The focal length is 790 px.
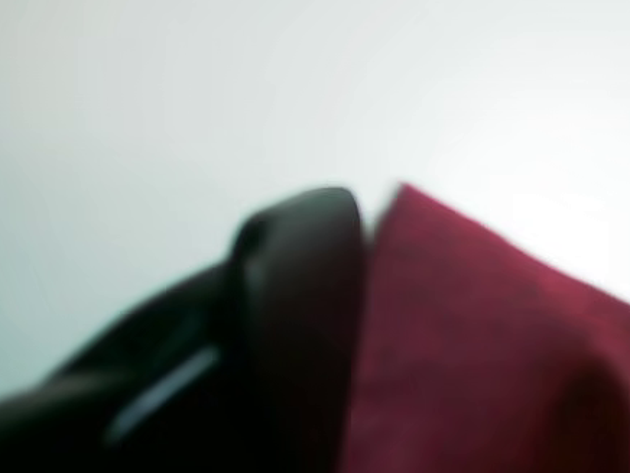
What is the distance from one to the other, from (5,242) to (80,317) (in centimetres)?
1.8

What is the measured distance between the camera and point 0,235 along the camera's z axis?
152 millimetres

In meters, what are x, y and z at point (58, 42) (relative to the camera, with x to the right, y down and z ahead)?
(-0.045, -0.035, 0.169)

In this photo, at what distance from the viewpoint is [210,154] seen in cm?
15.9

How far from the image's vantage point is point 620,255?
0.151m

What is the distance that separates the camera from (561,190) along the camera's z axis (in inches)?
6.14

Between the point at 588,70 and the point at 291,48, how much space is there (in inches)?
2.49

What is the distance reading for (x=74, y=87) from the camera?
16.5cm

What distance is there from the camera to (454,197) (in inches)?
6.13

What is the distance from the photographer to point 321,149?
0.524 feet

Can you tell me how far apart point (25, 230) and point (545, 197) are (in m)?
0.093

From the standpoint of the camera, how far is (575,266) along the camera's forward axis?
0.150m

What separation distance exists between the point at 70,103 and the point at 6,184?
19 mm

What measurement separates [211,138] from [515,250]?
0.199 ft

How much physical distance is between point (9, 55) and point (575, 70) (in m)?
0.109

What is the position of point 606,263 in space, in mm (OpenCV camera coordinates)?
(58, 5, 150)

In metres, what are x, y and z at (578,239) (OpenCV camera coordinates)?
(0.052, 0.000, 0.152)

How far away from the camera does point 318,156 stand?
0.159 meters
